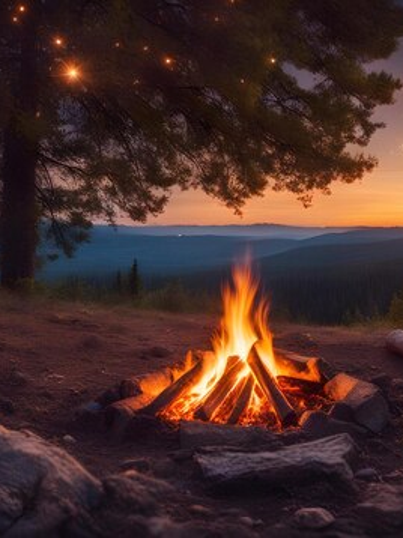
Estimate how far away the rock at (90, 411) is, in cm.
633.6
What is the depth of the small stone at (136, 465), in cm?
520.7
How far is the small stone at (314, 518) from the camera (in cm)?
432.0
